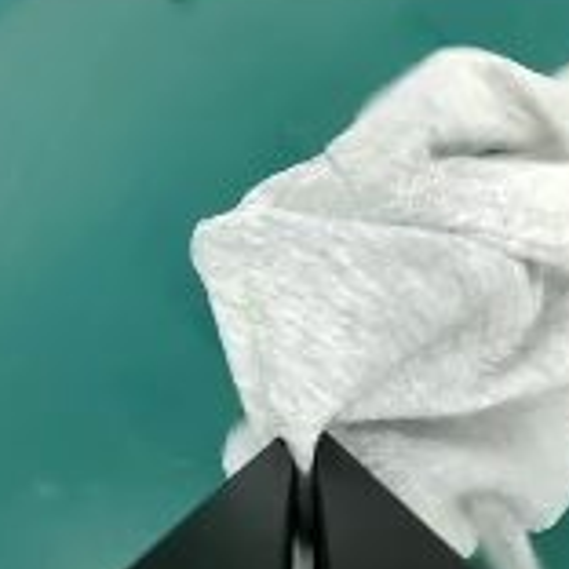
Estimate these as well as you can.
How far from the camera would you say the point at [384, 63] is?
approx. 22.0 in
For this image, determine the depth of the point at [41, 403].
approx. 20.4 in
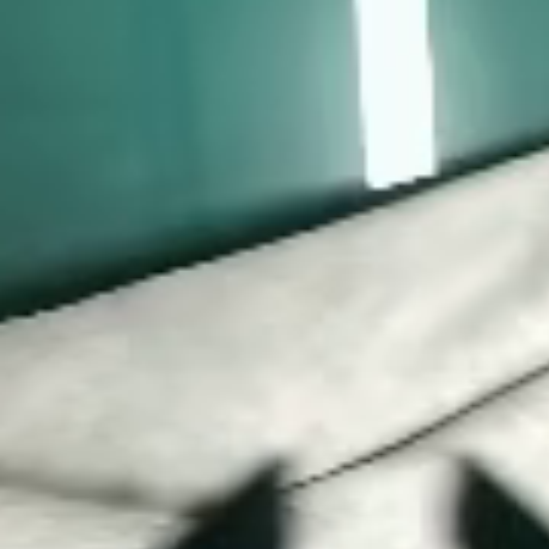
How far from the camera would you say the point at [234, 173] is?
approx. 12.6 in
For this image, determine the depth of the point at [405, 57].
approx. 13.5 in
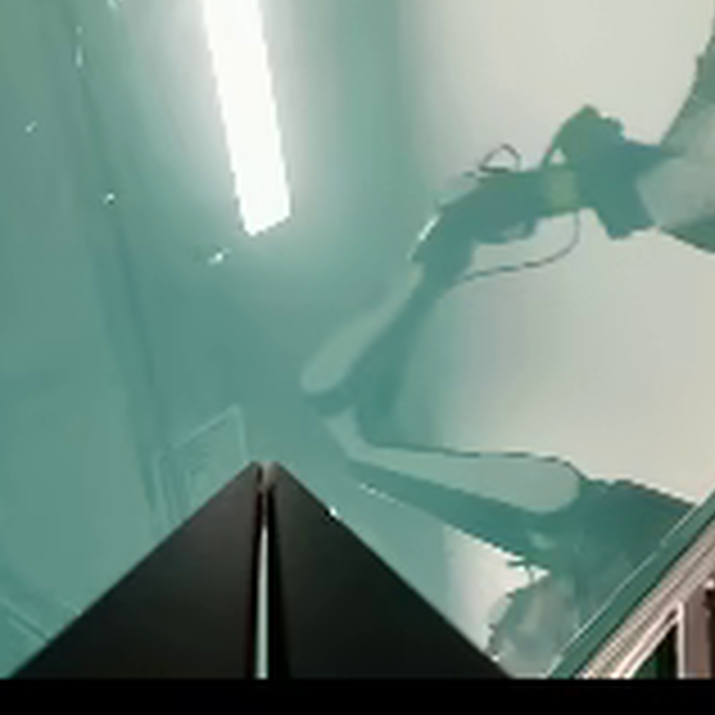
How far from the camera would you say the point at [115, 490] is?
approx. 14.9 in
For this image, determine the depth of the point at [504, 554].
approx. 23.2 in
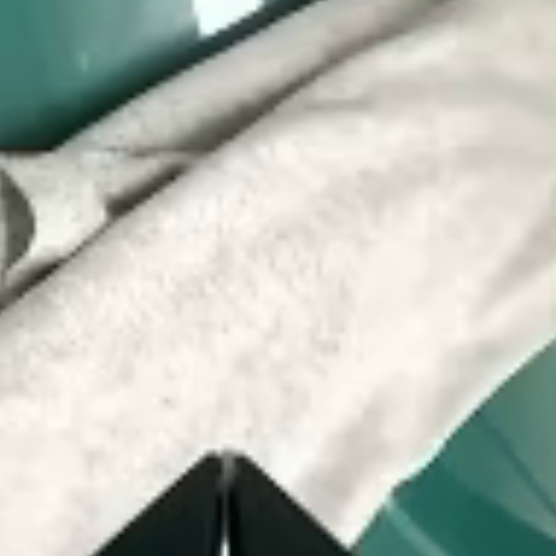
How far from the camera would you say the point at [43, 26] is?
approx. 14.2 in
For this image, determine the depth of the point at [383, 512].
approx. 18.9 in
